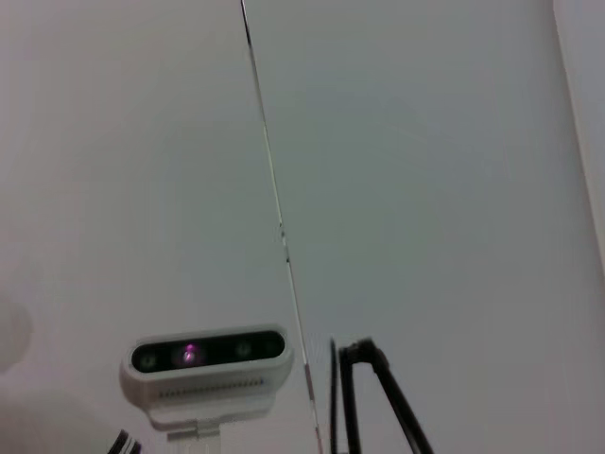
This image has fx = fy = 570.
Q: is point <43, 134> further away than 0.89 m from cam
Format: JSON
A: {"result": false}
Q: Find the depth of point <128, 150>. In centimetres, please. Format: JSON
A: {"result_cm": 58.5}
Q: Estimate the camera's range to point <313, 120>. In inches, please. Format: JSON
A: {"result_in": 24.2}
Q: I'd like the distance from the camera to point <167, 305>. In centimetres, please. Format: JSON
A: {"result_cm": 57.9}
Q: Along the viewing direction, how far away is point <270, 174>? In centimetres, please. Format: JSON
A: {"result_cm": 60.3}
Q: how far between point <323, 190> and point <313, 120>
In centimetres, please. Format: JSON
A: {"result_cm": 7.6}
